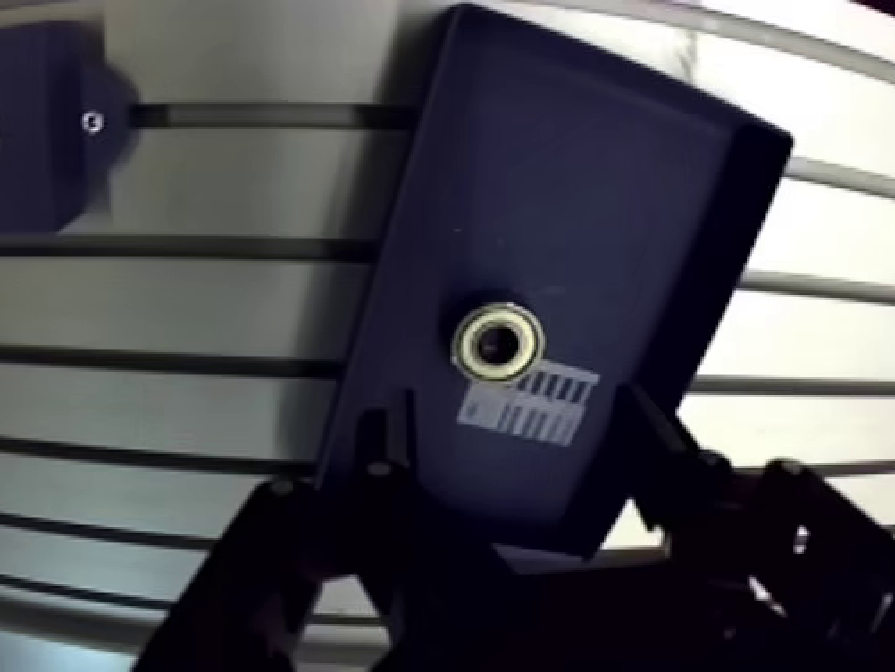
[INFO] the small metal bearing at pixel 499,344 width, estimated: 3.4 cm
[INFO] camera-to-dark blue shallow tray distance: 23.3 cm
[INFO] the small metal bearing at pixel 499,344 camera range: 25.7 cm
